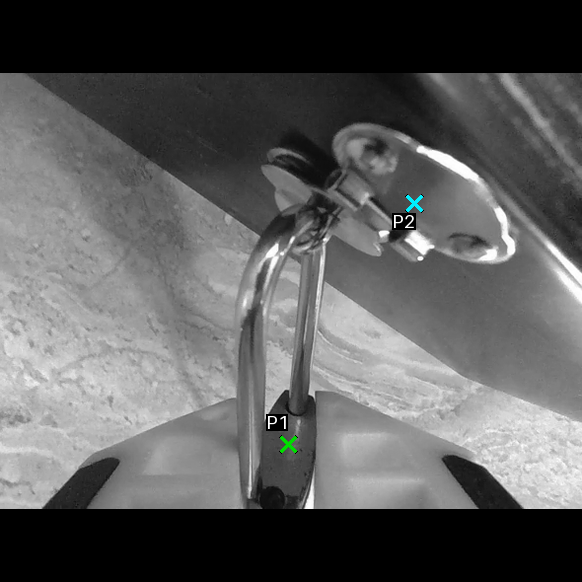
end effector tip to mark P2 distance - 64 mm
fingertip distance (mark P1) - 17 mm
